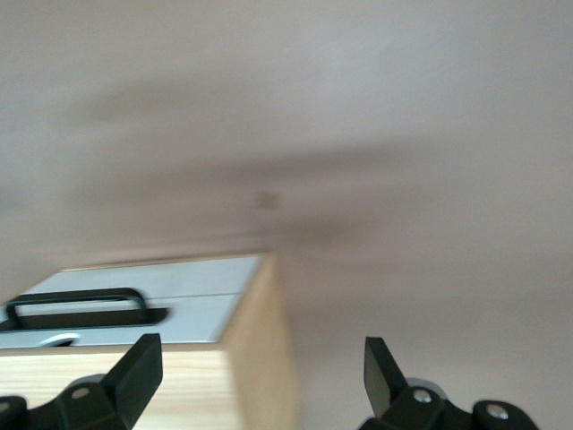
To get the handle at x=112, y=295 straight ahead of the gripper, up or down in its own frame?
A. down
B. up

A. down

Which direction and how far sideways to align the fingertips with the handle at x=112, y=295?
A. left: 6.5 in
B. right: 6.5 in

A. left: 6.5 in

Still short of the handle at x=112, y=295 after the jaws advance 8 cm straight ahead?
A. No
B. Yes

B. Yes

